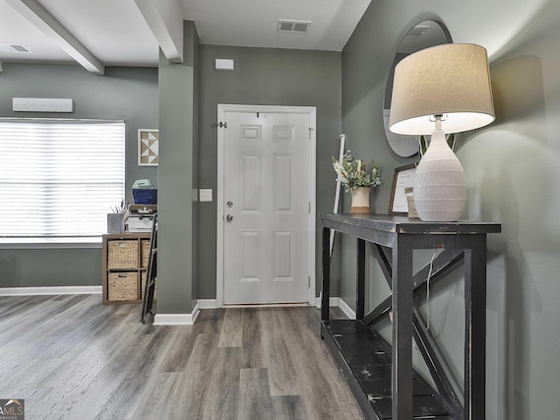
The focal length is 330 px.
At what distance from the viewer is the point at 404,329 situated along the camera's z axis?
118 centimetres

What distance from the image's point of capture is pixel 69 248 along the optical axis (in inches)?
151

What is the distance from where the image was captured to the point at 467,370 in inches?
49.1

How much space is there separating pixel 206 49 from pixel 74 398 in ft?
10.0

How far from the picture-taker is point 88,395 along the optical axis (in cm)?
177

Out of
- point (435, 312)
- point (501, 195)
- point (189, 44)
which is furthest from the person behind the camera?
point (189, 44)

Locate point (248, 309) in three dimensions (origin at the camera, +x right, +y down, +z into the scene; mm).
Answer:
(-316, 996, 3315)

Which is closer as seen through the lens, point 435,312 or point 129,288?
point 435,312

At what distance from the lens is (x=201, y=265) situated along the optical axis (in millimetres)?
3322

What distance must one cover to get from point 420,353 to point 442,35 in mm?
1643

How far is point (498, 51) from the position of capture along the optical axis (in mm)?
1285

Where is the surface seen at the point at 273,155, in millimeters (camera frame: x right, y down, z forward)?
(-71, -555, 3396)

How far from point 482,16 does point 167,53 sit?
2.29 m

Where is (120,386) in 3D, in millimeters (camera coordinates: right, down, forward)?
(-906, 1001, 1872)

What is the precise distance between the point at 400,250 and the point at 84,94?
4.13 m

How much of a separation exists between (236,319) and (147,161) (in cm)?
216

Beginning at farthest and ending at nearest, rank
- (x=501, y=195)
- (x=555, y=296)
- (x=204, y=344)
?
(x=204, y=344)
(x=501, y=195)
(x=555, y=296)

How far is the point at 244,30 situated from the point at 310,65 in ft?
2.54

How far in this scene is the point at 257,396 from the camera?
1.77 metres

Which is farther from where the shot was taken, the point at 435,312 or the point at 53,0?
the point at 53,0

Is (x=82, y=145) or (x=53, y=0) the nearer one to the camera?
(x=53, y=0)

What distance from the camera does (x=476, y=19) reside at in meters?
1.40

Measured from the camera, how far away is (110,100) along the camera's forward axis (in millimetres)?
3901
